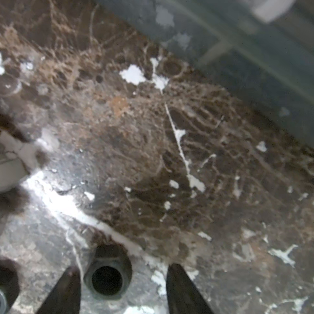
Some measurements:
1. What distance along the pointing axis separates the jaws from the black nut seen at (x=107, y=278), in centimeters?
0.9
